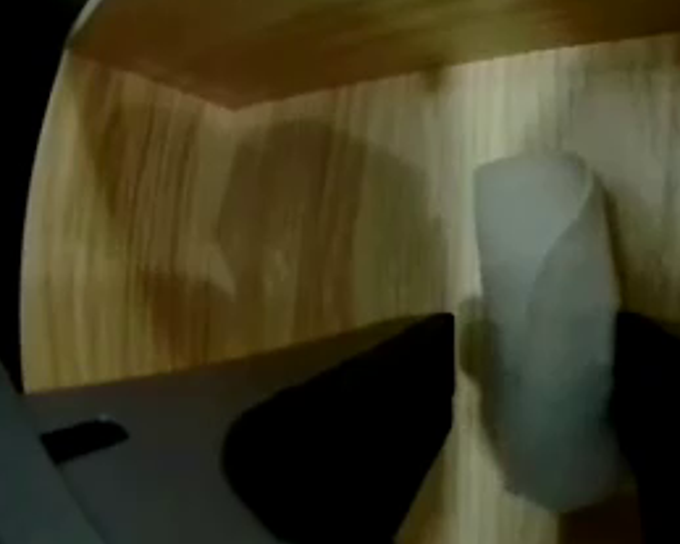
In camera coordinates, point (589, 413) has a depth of 3.1 in.
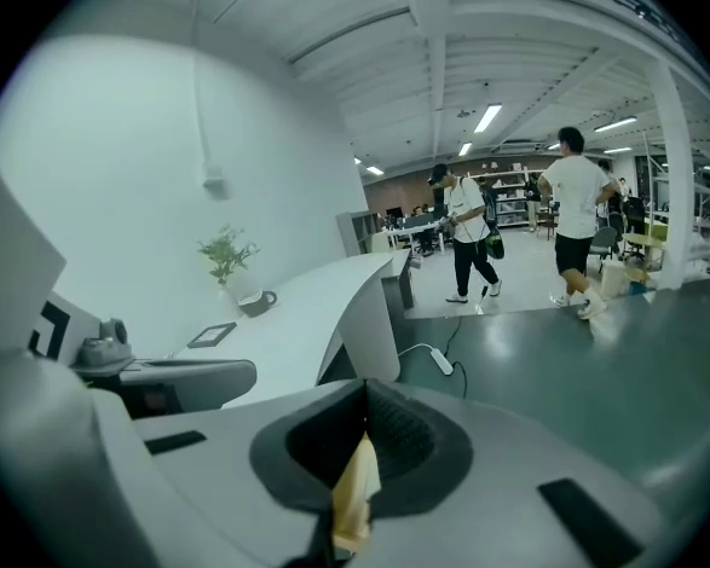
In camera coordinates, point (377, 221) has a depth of 85.1 in.
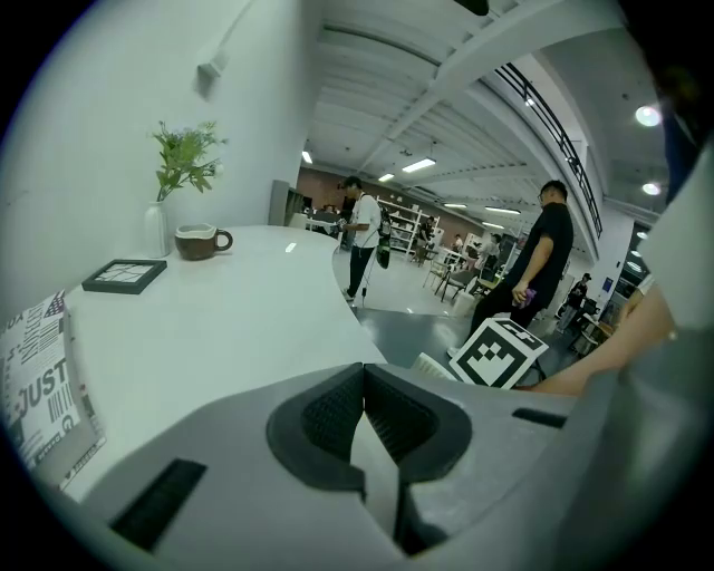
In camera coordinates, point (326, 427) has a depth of 2.5 in.
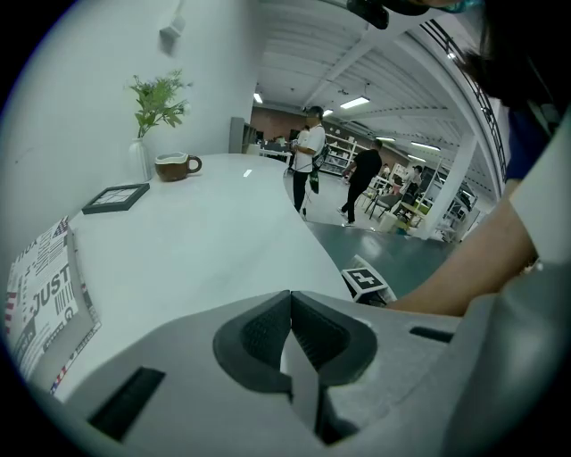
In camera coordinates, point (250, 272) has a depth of 6.1 in.
